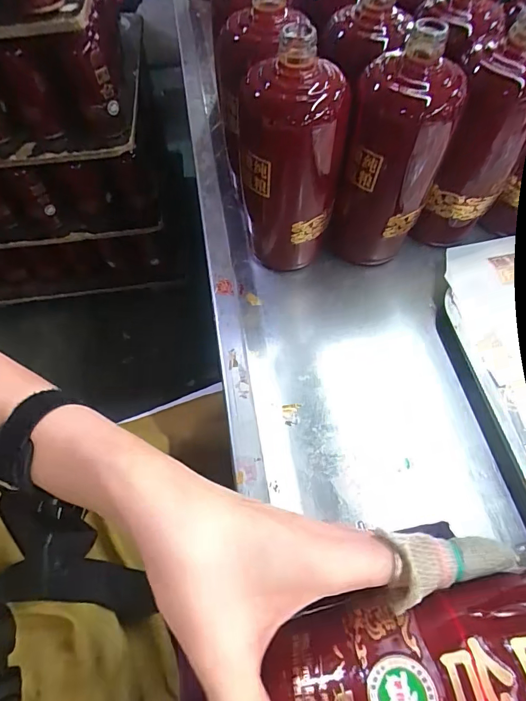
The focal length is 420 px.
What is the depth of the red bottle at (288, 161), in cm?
35.5
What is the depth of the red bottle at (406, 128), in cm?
34.9
